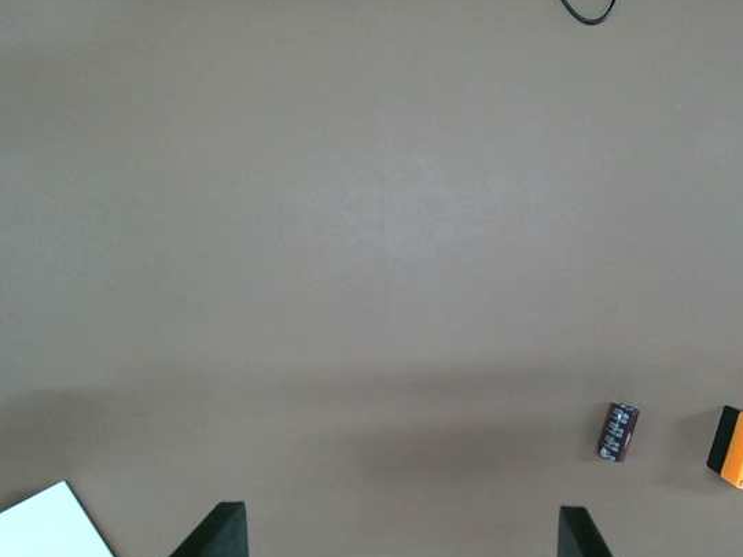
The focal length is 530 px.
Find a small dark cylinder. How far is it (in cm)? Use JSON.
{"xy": [618, 430], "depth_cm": 59.5}
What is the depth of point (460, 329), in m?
0.603
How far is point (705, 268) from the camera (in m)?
0.600
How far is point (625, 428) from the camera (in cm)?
59.2
